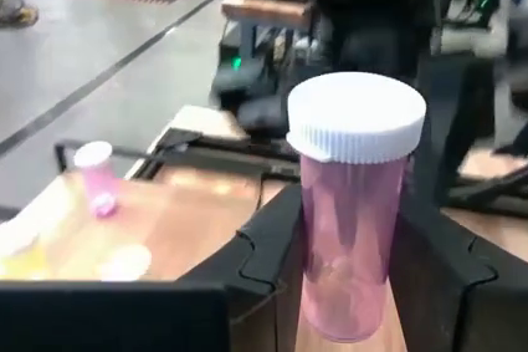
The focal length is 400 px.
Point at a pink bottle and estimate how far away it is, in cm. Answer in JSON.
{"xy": [355, 111], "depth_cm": 7.6}
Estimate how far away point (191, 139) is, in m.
0.68
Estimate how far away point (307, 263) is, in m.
0.09
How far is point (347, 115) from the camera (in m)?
0.07
